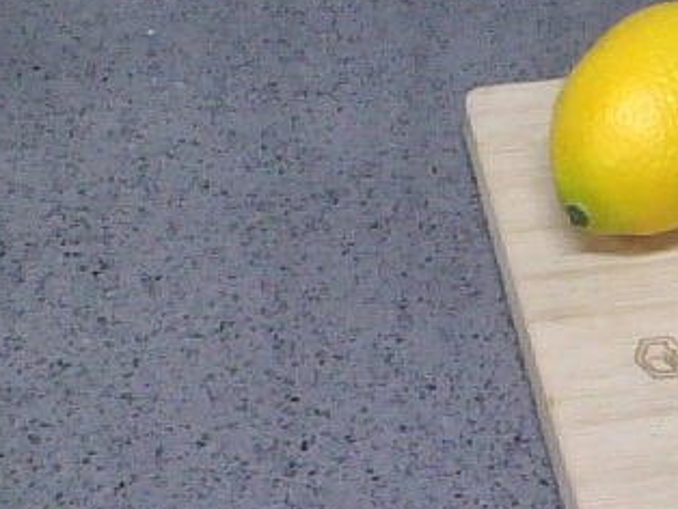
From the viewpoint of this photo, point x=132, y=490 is 0.334 meters away.
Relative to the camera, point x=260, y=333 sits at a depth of 0.372 meters.
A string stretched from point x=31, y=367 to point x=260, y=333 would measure 0.078 meters.
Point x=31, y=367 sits 0.367 meters from the camera.
